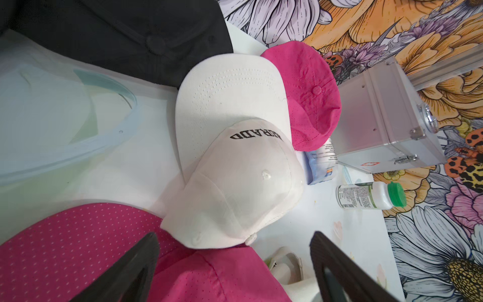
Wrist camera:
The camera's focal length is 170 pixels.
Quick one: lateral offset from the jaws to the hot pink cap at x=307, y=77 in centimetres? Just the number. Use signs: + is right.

13.8

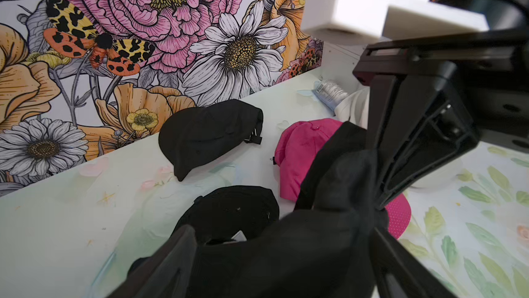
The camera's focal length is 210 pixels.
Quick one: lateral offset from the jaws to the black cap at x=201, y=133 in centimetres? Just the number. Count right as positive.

-16.4

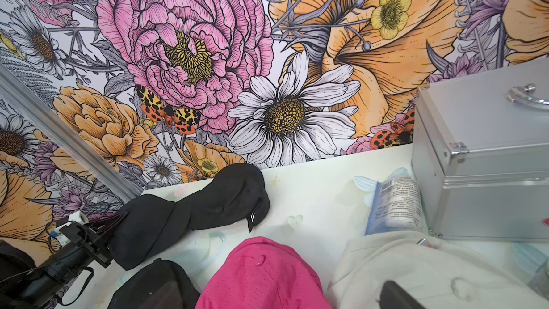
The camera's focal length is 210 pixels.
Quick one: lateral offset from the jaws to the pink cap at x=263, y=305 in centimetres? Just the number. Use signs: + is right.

-2.1

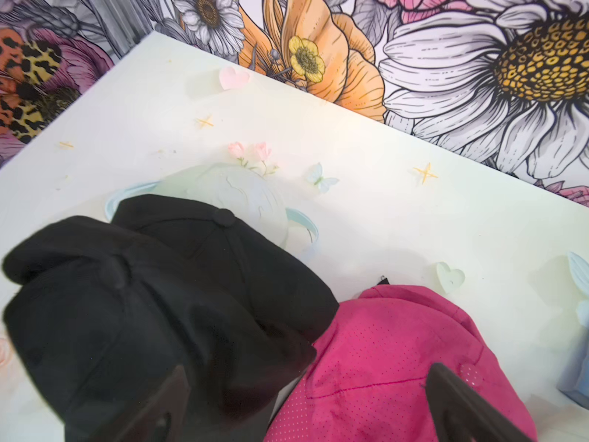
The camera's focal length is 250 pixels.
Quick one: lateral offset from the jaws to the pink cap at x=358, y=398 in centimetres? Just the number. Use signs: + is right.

3.9

